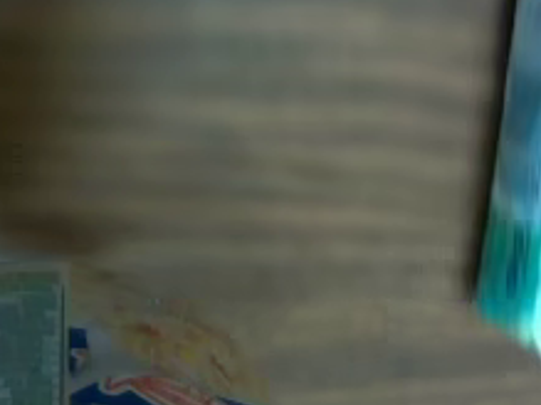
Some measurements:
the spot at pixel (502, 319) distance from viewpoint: 18 cm
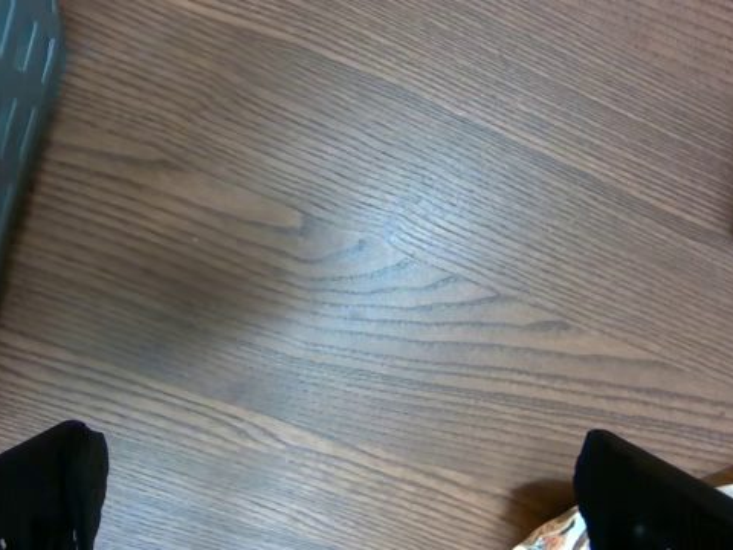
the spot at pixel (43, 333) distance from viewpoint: 27 cm
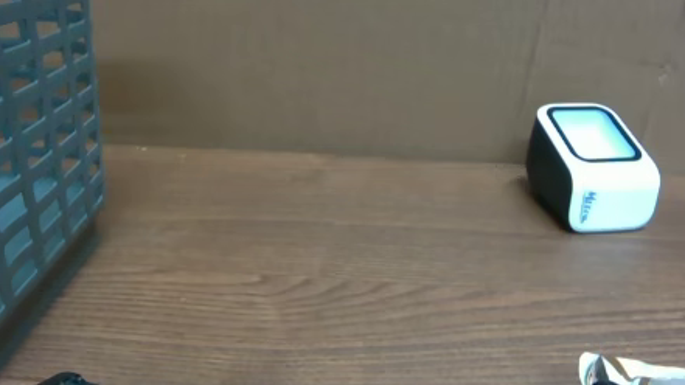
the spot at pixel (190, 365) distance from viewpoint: 31 cm
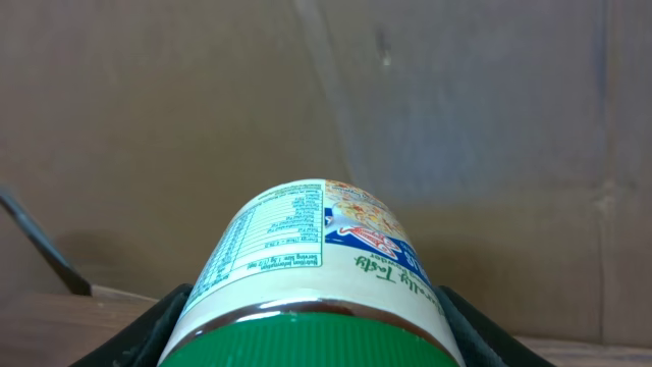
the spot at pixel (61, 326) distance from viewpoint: 49 cm
